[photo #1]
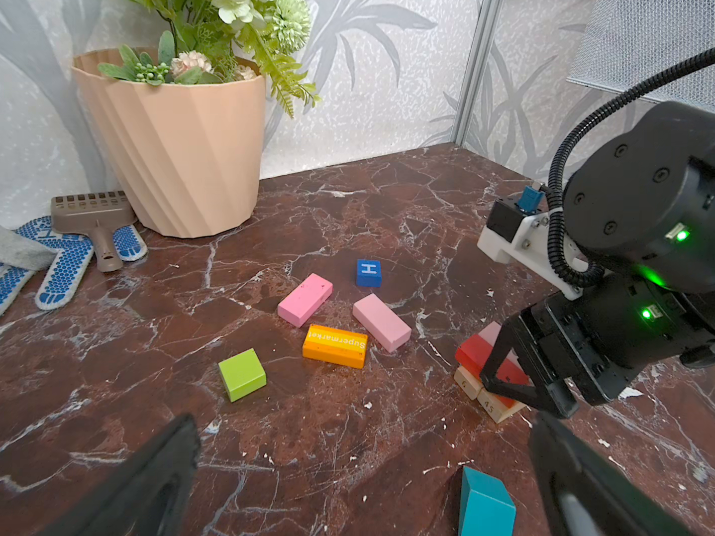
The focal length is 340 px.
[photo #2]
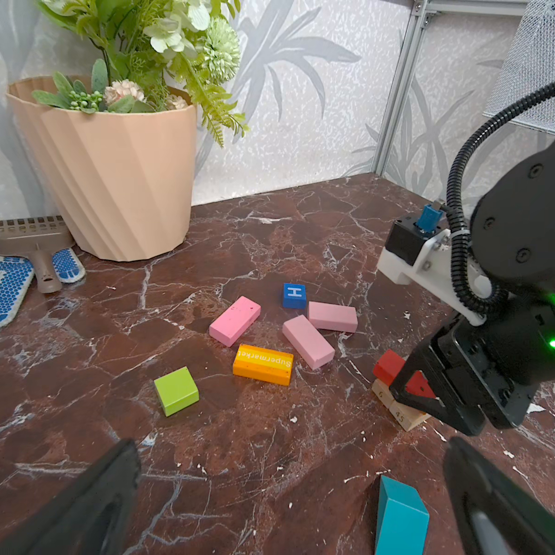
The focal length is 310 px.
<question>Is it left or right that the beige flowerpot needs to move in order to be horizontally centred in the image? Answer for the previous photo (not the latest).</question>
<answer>right</answer>
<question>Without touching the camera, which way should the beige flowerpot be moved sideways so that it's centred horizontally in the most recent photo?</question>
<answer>right</answer>
